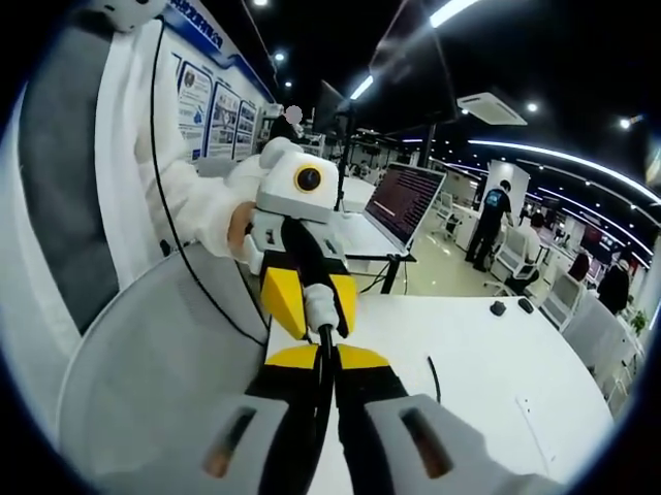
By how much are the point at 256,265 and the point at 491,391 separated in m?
0.560

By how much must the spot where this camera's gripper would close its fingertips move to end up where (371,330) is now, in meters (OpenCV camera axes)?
(0.094, 0.137, 0.367)

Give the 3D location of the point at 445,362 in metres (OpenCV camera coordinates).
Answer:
(0.272, 0.272, 0.411)

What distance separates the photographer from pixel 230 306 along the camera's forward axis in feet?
1.092

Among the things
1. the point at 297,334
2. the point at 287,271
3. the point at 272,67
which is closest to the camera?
the point at 297,334

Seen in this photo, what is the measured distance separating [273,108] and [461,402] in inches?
190.37

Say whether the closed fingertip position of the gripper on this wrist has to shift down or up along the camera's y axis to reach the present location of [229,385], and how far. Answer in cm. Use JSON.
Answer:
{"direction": "down", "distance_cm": 15.3}

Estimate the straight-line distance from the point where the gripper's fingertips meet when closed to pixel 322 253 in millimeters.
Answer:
84

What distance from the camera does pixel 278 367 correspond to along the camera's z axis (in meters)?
0.078

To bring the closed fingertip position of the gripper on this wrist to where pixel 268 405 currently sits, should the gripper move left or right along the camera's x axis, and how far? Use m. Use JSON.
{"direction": "left", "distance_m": 0.024}

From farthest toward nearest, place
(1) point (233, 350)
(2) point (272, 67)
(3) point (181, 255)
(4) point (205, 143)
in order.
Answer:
(2) point (272, 67) → (4) point (205, 143) → (1) point (233, 350) → (3) point (181, 255)

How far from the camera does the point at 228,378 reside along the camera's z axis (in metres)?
0.268

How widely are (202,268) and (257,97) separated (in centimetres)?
404.7

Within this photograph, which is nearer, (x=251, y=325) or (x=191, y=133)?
(x=251, y=325)

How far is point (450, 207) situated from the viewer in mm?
3962

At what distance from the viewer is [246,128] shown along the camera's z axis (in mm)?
3044

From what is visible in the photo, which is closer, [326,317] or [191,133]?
[326,317]

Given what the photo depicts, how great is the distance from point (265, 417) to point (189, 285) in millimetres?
268

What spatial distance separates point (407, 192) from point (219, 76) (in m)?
2.617

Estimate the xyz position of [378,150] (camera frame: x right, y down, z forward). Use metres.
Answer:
(1.077, -2.210, 4.468)

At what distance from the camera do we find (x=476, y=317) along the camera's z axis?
590 mm

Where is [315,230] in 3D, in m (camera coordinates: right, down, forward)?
(-0.015, -0.018, 0.216)

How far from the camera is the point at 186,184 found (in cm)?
24.9

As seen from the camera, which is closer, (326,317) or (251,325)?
(326,317)

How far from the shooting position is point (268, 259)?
5.92 inches

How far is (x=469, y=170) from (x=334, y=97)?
5.379 meters

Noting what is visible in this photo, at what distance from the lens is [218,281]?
1.034 feet
